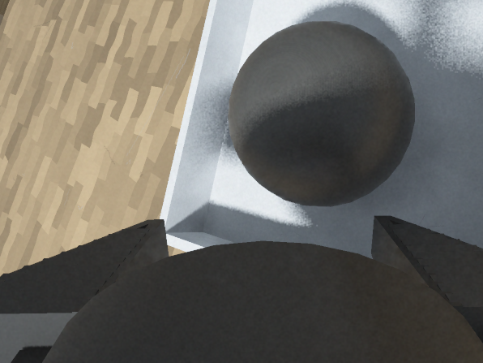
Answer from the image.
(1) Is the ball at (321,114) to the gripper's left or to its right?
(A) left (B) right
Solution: B
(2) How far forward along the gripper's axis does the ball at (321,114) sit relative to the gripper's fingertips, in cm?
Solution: 0.6 centimeters.
